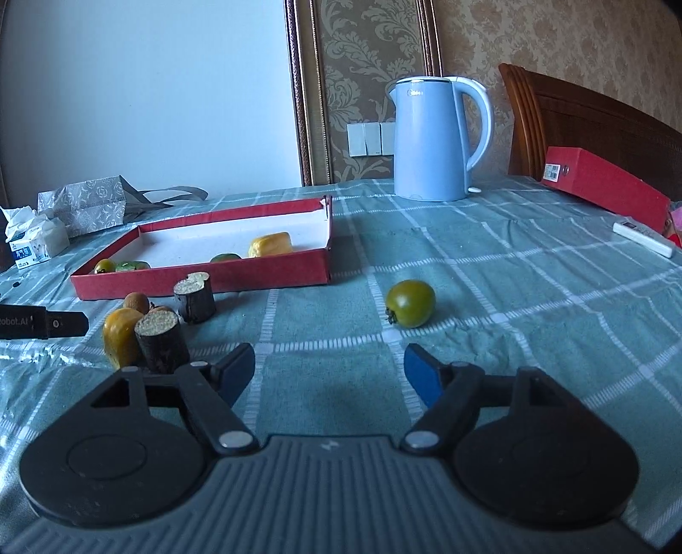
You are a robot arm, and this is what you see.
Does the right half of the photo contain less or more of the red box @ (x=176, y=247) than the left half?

Less.

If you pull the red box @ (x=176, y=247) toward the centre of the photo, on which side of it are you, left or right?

Right.

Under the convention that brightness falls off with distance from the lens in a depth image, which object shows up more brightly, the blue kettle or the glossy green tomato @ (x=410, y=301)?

The glossy green tomato.

